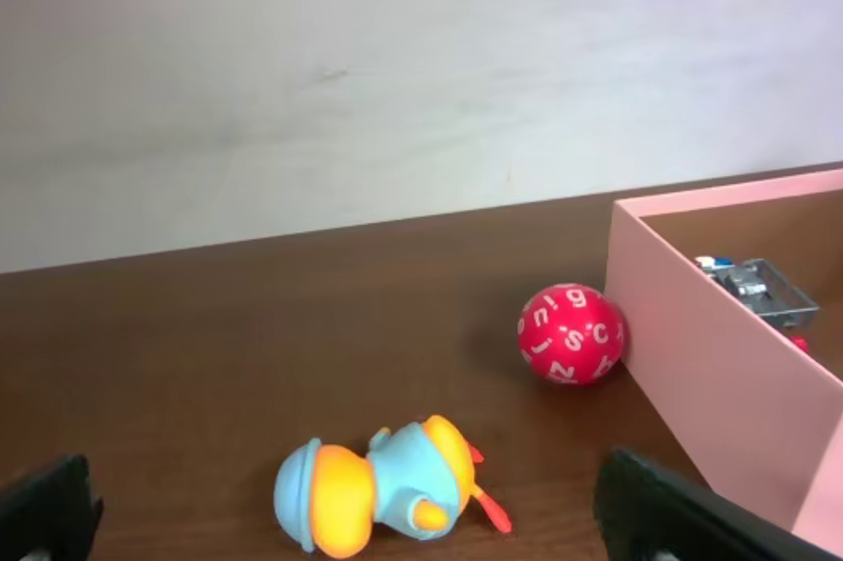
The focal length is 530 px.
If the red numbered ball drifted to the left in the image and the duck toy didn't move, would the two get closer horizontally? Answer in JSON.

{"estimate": "yes"}

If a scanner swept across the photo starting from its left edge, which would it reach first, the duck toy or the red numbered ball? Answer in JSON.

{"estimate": "the duck toy"}

